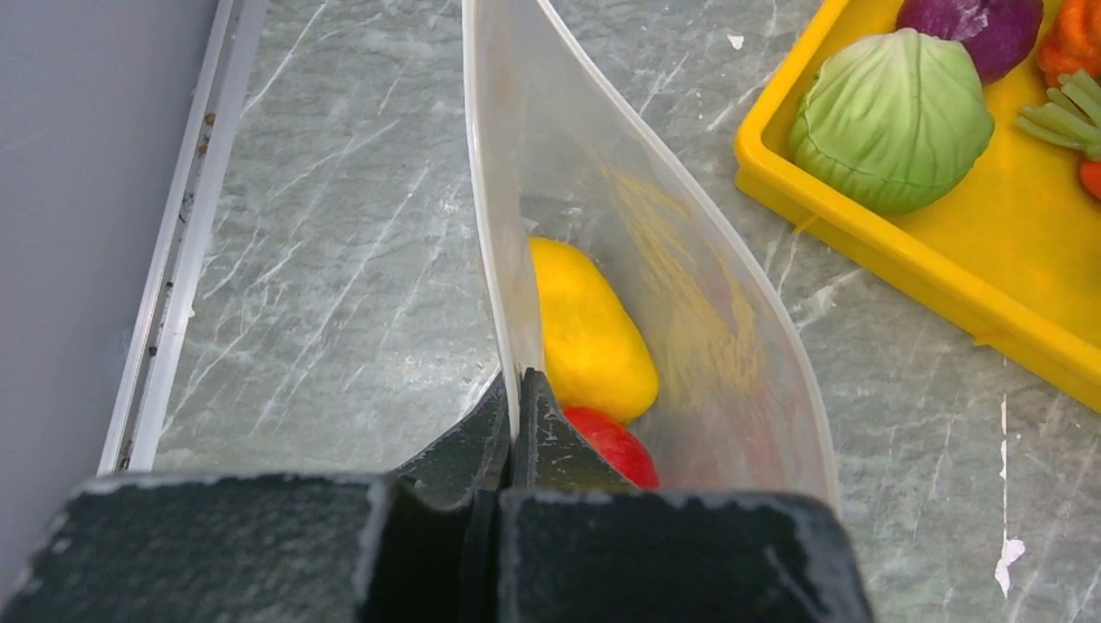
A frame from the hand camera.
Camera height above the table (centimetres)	34.1
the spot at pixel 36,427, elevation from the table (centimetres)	1.6
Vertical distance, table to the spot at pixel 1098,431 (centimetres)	0.0
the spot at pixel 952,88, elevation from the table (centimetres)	8.6
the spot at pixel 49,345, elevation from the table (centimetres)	2.3
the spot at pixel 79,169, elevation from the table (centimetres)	3.4
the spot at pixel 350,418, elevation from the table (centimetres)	0.0
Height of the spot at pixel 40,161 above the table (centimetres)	5.7
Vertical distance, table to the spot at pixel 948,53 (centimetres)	8.4
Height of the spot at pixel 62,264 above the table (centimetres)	2.9
